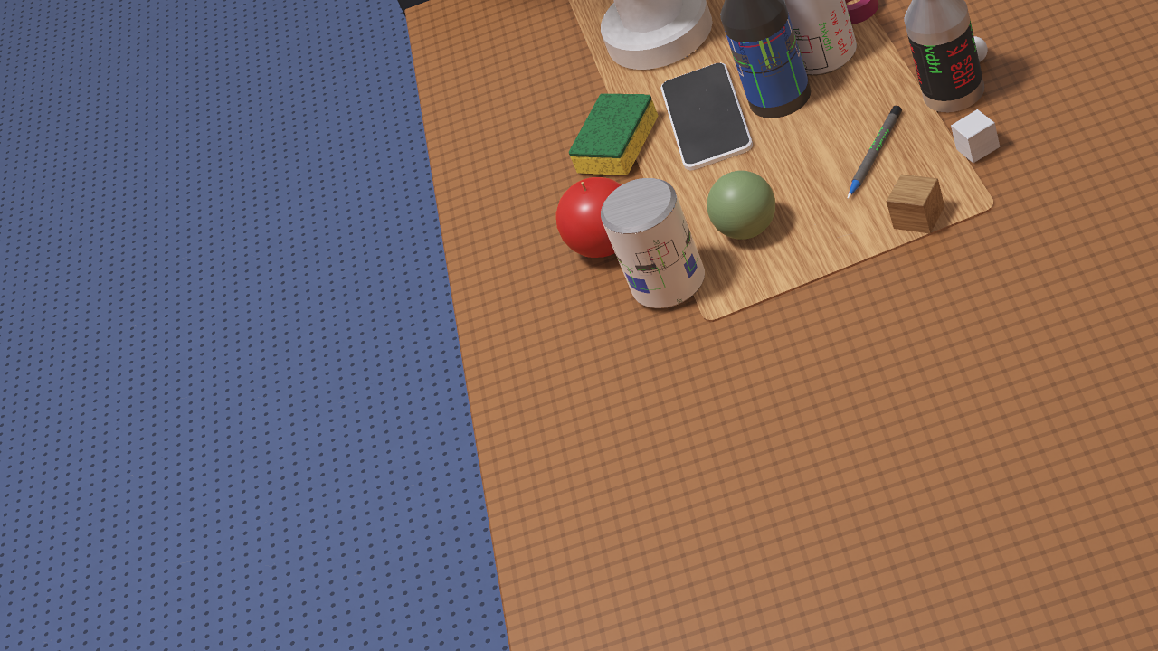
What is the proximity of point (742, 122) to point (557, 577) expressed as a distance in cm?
57.2

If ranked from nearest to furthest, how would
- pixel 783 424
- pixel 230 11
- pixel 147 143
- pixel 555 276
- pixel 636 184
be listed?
pixel 783 424 < pixel 636 184 < pixel 555 276 < pixel 147 143 < pixel 230 11

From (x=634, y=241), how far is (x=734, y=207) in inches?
4.51

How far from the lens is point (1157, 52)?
189.7 centimetres

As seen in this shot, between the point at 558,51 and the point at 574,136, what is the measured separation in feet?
0.529

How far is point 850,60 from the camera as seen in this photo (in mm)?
2033

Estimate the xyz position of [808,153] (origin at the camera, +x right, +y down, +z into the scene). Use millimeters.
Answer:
(231, -174, 1952)

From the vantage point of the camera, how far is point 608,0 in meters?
2.246

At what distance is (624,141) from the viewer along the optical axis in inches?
78.98

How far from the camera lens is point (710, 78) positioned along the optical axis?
2072 mm

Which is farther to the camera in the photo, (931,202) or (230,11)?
(230,11)

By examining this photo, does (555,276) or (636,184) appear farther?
(555,276)

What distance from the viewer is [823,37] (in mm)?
1993

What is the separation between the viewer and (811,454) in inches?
66.23

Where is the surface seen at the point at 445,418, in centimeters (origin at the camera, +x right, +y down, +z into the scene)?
(-21.5, 14.9, 312.0)

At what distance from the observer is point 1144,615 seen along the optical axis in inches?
57.88

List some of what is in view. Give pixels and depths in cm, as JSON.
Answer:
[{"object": "can", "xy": [652, 242], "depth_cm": 179.7}, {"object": "sponge", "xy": [613, 134], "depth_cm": 202.0}]

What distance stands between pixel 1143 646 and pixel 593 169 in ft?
2.668
